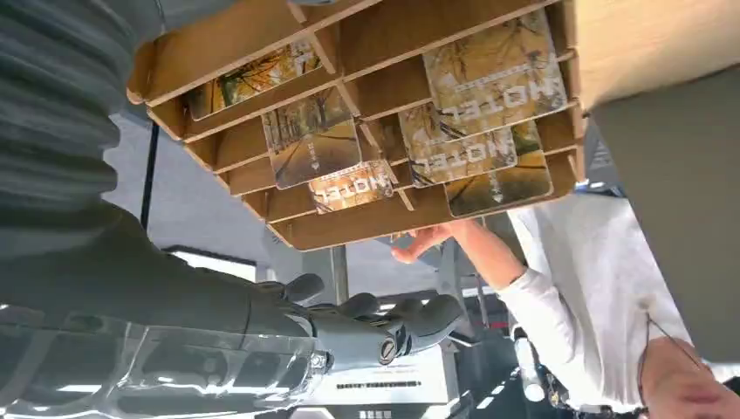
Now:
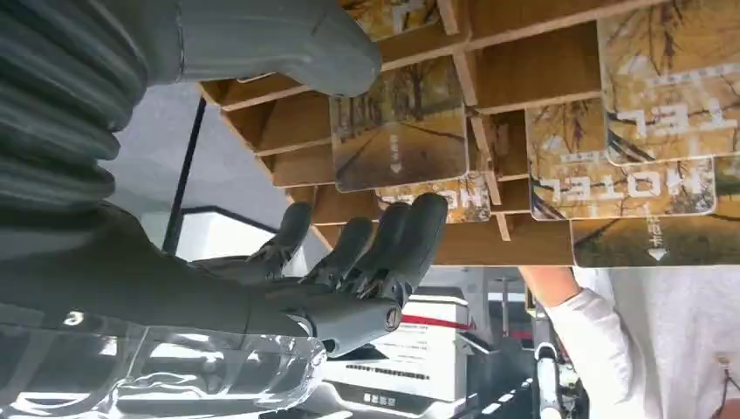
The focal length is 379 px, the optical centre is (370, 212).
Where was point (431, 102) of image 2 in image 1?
[332, 118]
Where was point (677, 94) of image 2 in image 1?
[471, 94]
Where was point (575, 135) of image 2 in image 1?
[431, 127]
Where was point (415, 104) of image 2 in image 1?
[322, 120]
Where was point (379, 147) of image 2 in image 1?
[302, 153]
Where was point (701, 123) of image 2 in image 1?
[485, 110]
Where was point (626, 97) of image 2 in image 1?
[445, 99]
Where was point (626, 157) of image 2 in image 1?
[451, 136]
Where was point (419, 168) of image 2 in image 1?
[330, 163]
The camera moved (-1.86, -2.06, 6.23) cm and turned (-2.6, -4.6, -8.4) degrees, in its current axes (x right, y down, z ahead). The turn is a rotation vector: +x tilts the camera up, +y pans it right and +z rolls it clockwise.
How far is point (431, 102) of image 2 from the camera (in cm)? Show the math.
In image 1: (332, 118)
Lens distortion: small
Without the rotation = (332, 118) rotated by (2.6, 4.6, 8.4) degrees = (378, 98)
Shift in x = 378 - 431 = -53 px
Pixels from centre = 378 - 370 = 8 px
Depth = (focal length × move right - pixels from centre × move ahead) / shift = (379 × (-1.86) - 8 × 6.23) / (-53) = (-704.94 - 49.84) / (-53) = -754.78 / (-53) = 14.2 cm
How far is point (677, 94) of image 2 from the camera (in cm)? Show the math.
In image 1: (471, 94)
Lens distortion: small
Without the rotation = (471, 94) rotated by (2.6, 4.6, 8.4) degrees = (524, 90)
Shift in x = 524 - 677 = -153 px
Pixels from centre = 524 - 370 = 154 px
Depth = (focal length × move right - pixels from centre × move ahead) / shift = (379 × (-1.86) - 154 × 6.23) / (-153) = (-704.94 - 959.42) / (-153) = -1664.36 / (-153) = 10.9 cm
